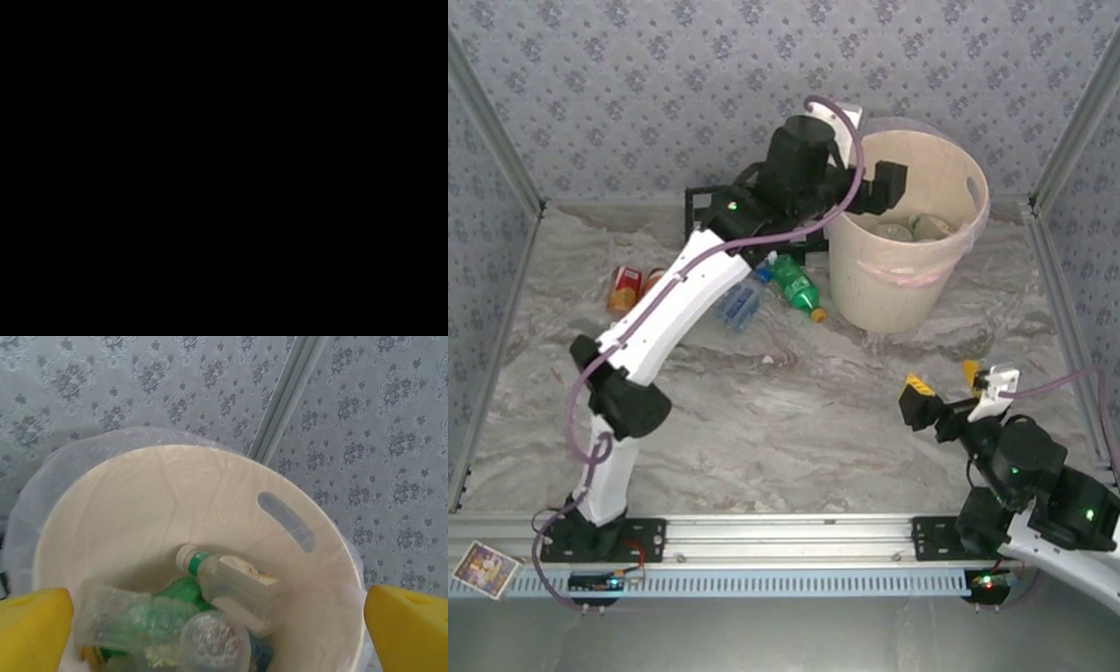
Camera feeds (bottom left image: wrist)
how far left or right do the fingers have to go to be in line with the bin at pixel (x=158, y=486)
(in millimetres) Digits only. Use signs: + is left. +67
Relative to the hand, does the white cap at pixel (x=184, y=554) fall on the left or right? left
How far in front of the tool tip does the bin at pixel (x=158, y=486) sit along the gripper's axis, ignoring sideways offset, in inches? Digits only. 9.3
